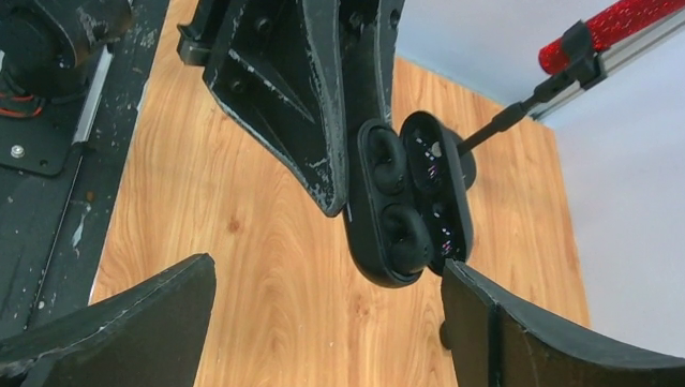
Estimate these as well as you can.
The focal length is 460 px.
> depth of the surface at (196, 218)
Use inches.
18.4 in
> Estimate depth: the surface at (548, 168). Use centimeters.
83.0 cm
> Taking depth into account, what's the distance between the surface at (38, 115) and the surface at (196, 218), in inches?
6.6 in
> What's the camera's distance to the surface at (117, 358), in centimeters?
8.4 cm
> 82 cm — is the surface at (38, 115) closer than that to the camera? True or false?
True
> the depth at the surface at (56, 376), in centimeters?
6.7 cm
